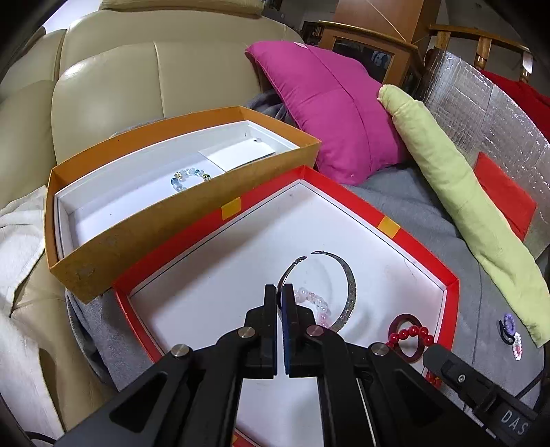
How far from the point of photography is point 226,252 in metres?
0.199

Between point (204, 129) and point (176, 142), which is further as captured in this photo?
point (204, 129)

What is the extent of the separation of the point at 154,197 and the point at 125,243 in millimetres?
100

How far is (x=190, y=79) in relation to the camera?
30.6cm

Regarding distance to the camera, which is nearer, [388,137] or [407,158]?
[388,137]

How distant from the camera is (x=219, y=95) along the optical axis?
14.06 inches

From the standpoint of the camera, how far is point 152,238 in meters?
0.163

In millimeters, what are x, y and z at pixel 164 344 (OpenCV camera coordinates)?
(-87, 85, 135)

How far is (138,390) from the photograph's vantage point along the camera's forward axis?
43 mm

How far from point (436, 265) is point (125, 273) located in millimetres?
332

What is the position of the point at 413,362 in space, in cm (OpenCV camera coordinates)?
(13.3, 12.1, 14.1)

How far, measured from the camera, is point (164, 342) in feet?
0.445

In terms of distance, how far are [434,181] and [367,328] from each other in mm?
353

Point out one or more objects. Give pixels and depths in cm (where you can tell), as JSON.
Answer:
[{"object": "silver open collar", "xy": [350, 292]}, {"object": "beige leather sofa", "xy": [113, 93]}, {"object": "blue-green bead bracelet", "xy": [191, 177]}, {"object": "pink bead bracelet", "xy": [316, 304]}, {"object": "light green cloth", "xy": [464, 206]}, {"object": "magenta cushion", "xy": [330, 113], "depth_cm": 31.3}]

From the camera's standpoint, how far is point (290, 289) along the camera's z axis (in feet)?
0.379

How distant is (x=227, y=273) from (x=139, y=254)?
3.28 inches

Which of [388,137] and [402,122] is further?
[388,137]

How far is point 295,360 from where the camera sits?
0.068 metres
